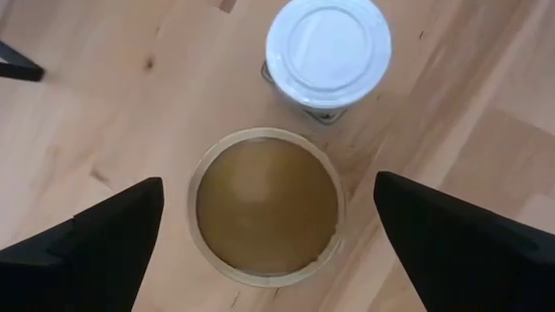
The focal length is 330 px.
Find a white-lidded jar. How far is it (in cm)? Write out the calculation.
Position in the image: (328, 46)
Edge pixels: (283, 92), (373, 2)
Size in the image = sqrt((373 - 283)^2 + (92 - 2)^2) = 127 px
Real size ≈ 4.6 cm
Distance from the camera = focal length * real size / size in the image = 330 * 4.6 / 127 = 12.0 cm
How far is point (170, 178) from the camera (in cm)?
24.5
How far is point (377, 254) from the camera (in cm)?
21.9
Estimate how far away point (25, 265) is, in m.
0.052
